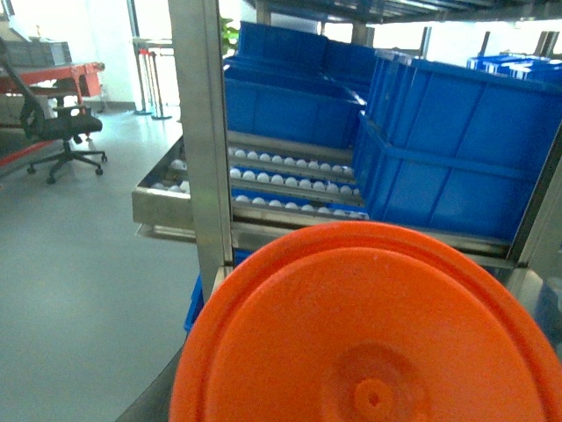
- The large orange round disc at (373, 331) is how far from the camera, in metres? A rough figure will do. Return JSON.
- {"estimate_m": 0.08}
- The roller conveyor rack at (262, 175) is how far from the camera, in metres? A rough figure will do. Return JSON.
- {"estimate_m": 0.90}
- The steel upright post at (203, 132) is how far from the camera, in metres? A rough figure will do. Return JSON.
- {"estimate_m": 0.54}
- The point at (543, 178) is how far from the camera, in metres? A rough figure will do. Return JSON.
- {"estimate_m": 0.62}
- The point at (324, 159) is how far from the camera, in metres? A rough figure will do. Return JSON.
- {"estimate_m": 1.10}
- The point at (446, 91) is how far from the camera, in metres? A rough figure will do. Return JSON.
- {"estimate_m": 0.64}
